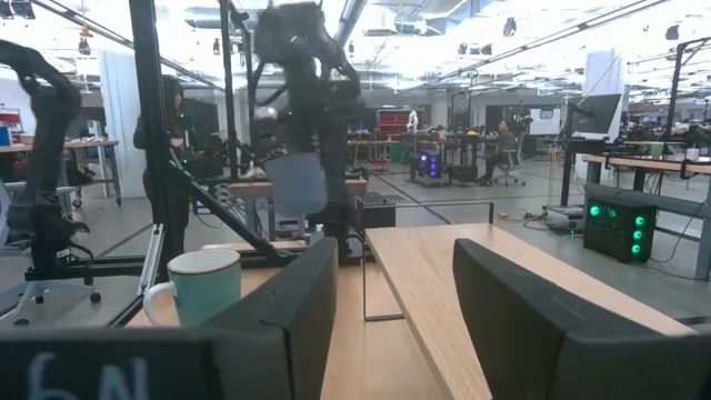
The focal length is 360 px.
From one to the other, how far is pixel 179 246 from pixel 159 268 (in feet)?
0.21

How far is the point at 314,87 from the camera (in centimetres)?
54.8

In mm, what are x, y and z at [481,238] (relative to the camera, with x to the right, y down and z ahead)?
(173, 51, 489)

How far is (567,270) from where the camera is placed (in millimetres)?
371

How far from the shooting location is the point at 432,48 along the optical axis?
5.40m

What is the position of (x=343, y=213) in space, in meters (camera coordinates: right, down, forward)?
(-0.023, 0.029, 0.781)

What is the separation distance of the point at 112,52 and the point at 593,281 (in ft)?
19.67

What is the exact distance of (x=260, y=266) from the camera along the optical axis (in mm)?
796

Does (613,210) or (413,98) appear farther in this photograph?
(413,98)

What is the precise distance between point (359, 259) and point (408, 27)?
17.161ft

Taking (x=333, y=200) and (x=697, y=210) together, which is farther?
(x=697, y=210)

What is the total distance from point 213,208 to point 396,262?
0.52 meters

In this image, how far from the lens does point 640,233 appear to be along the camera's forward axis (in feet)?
10.42

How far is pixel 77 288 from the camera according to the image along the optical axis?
2629mm

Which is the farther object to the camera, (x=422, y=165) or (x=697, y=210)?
(x=422, y=165)

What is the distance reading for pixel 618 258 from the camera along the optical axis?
3281 millimetres

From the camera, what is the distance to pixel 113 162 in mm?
4969

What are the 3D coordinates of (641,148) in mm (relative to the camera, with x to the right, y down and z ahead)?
(2833, -514, 3518)

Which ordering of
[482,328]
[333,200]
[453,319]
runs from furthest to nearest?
[333,200] > [453,319] > [482,328]

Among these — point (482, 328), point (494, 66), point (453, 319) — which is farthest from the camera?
point (494, 66)

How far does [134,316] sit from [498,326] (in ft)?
2.23

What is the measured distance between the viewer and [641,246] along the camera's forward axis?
3.20m

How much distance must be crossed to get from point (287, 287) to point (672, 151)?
14.800ft
